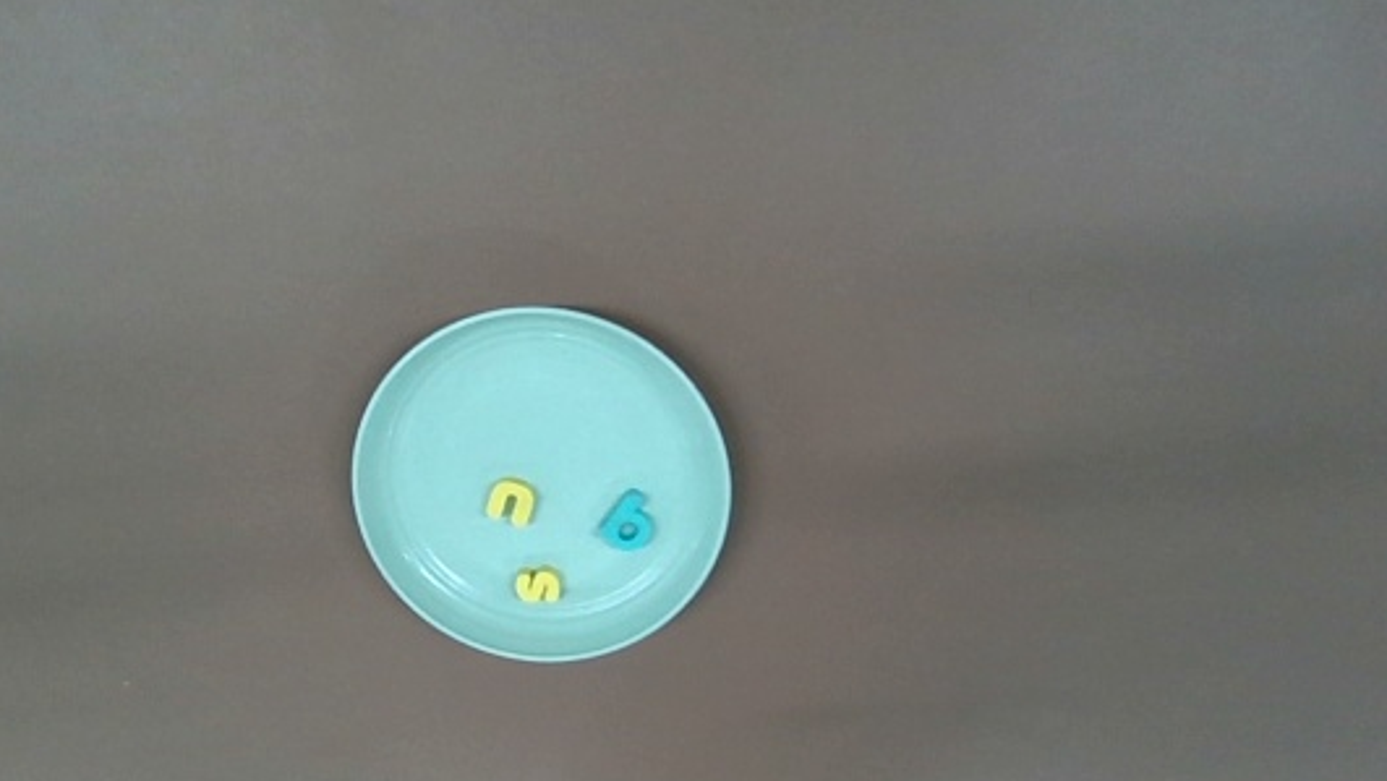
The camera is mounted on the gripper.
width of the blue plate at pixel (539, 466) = 19.8 cm
